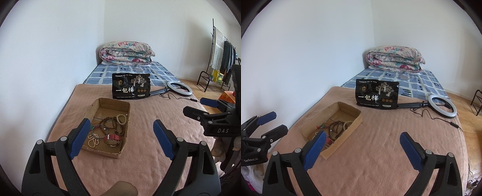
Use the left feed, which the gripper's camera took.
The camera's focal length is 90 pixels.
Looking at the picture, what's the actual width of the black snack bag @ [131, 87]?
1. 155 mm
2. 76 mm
1
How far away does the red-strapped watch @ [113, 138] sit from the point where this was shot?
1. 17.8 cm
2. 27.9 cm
2
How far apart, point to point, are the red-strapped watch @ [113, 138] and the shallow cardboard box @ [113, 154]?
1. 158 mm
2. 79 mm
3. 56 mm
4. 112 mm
3
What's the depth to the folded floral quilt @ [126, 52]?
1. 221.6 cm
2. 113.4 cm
2
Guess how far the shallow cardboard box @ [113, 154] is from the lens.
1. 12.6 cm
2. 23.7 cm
2
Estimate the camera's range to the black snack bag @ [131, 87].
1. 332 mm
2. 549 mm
2
